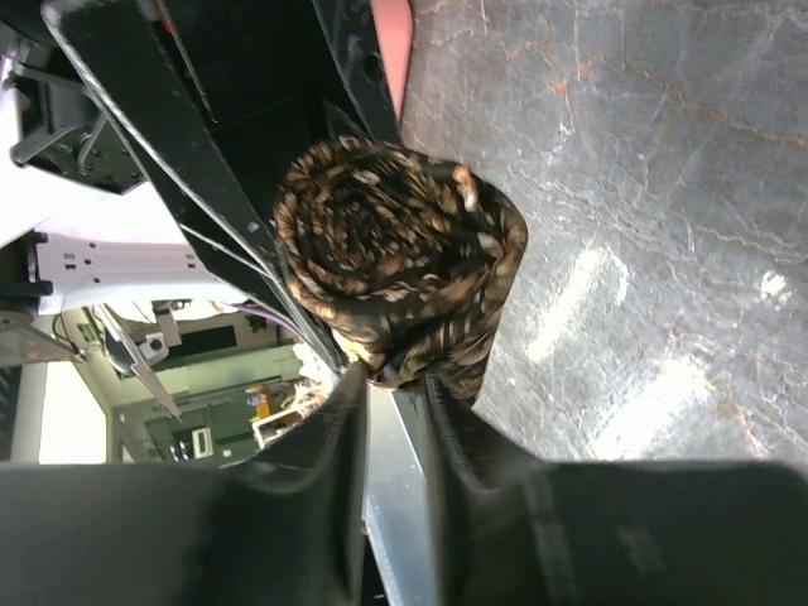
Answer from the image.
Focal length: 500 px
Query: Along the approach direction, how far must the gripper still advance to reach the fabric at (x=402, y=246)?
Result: 1.6 cm
